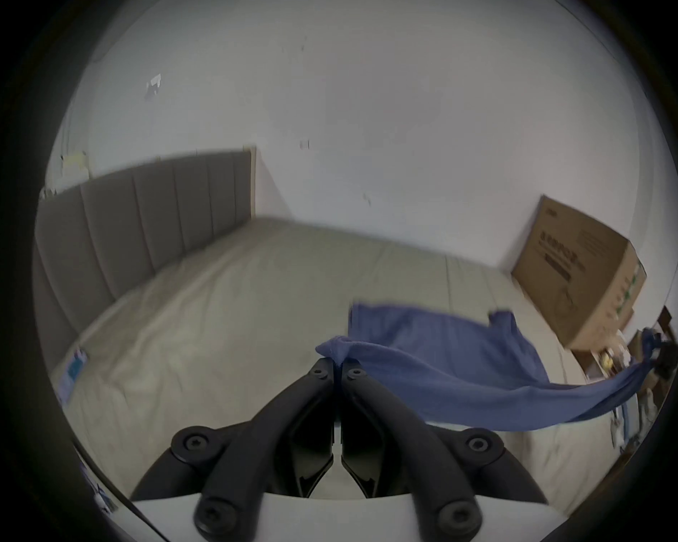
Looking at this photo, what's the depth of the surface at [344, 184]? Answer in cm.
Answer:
88.7 cm
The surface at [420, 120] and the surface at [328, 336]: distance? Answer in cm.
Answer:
90.5 cm
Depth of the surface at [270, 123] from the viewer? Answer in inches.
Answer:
31.1 in
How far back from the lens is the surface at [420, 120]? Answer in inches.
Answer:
26.4 in
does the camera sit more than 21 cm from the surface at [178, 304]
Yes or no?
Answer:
Yes
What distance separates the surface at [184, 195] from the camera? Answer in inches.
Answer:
20.4 in
